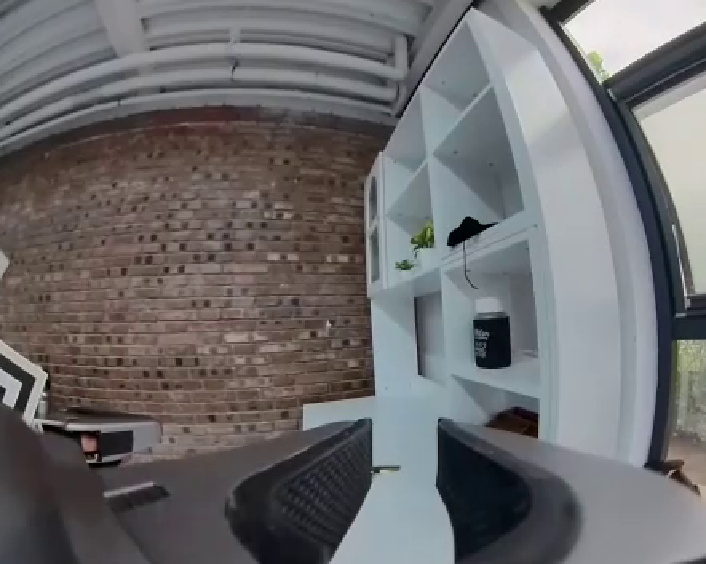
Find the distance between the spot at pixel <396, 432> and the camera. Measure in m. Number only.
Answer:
0.702
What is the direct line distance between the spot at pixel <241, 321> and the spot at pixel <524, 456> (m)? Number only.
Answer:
1.296
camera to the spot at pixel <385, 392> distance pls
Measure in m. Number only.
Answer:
1.117
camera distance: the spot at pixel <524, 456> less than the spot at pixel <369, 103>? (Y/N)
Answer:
Y
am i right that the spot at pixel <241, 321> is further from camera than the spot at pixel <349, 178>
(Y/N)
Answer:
N
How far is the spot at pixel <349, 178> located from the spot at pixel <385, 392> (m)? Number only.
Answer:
1.227
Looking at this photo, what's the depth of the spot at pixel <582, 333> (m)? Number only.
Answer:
0.254
